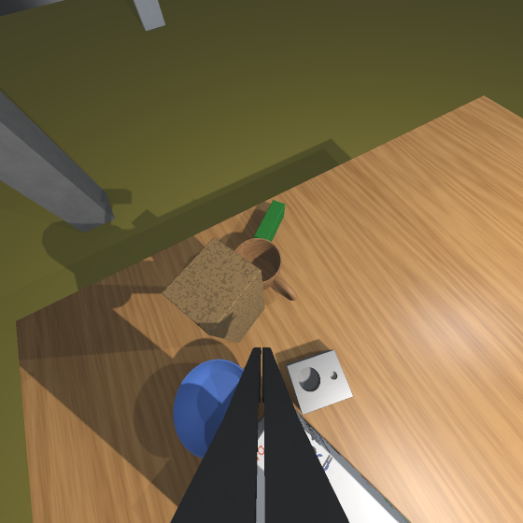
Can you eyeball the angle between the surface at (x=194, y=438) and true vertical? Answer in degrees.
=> 20
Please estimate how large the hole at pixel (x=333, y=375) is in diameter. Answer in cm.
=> 1.0
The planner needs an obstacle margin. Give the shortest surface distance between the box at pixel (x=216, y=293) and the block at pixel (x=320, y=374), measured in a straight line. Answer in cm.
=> 7.3
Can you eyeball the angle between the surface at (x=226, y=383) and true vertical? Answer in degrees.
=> 90
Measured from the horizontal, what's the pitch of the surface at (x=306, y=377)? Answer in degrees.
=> 0
